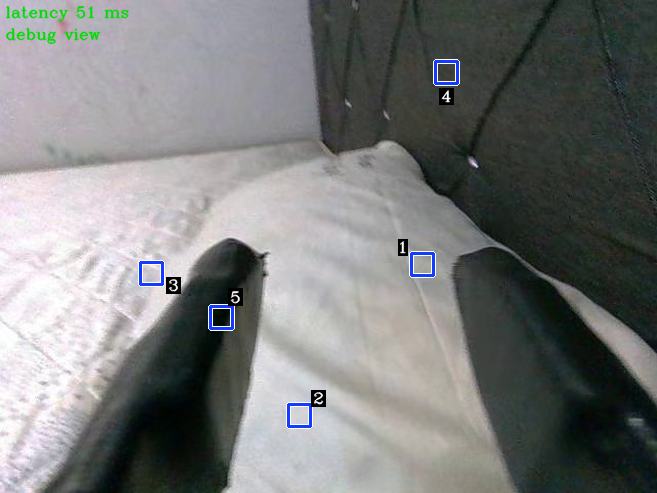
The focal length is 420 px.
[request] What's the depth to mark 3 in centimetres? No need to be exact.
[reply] I'd estimate 64 cm.
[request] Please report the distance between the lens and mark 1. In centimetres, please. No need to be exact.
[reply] The depth is 26 cm.
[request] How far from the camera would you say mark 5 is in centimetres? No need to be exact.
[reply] Estimated at 7 cm.
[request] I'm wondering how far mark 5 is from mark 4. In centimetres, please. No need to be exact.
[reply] 45 cm
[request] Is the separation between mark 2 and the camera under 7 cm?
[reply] no
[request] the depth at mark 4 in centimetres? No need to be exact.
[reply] Around 45 cm.
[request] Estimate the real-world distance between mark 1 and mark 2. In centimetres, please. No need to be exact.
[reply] 12 cm or so.
